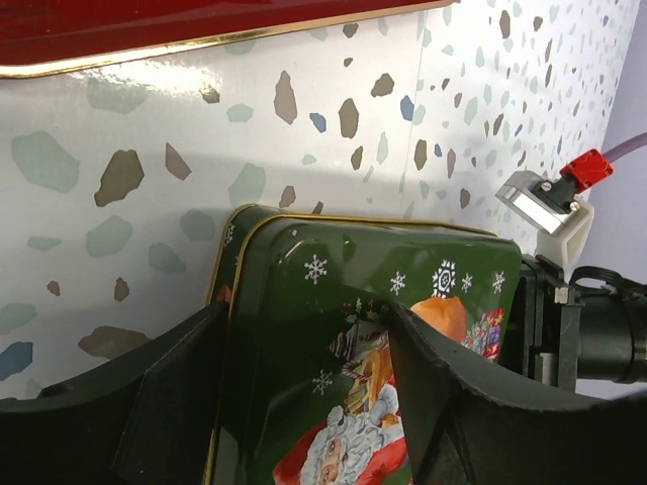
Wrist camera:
Give the horizontal offset in the image from the fingertips to the red tray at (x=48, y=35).
=> 65 millimeters left
If the hand keeps moving straight where it points, how far until the fingertips are level with the red tray?
=> approximately 29 millimeters
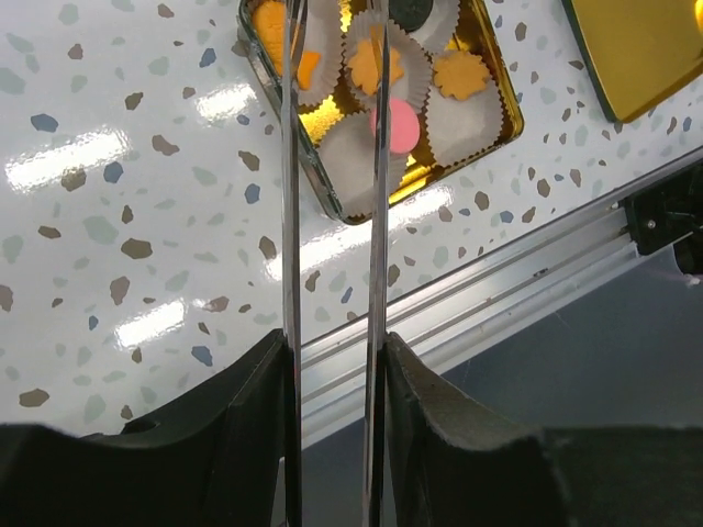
Give the horizontal offset in the image from the fingertips to the pink cookie at (x=403, y=120).
=> 45 millimeters right
If the hand keeps moving straight where it points, how far until the fingertips are level with the white paper cup at (x=409, y=88)?
=> approximately 254 millimeters
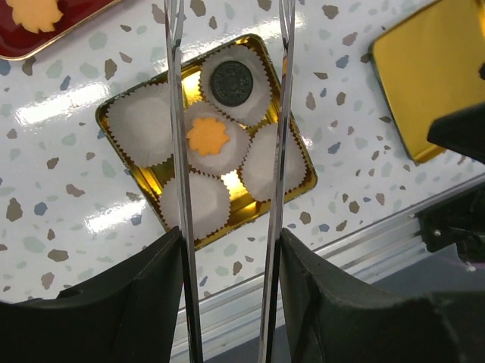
Give the horizontal offset in the image from the fingertips to the orange flower-shaped cookie at (x=208, y=136).
=> 33 millimeters left
If the hand keeps moving straight where it points, how far until the fingertips are level with the red tray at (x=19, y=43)?
=> approximately 202 millimeters
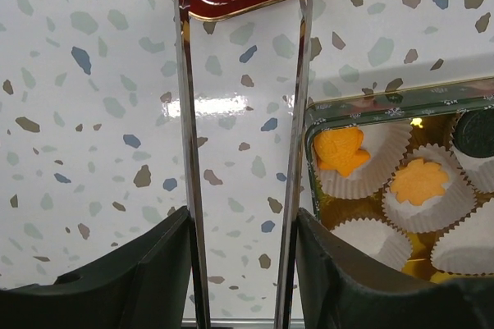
Give the horizontal offset in the image from the fingertips to the dark cookie at (x=484, y=134).
=> 171 millimeters right
If the hand keeps moving straight where it points, how far until the fingertips are level with the orange flower-shaped cookie at (x=417, y=183)?
=> approximately 72 millimeters
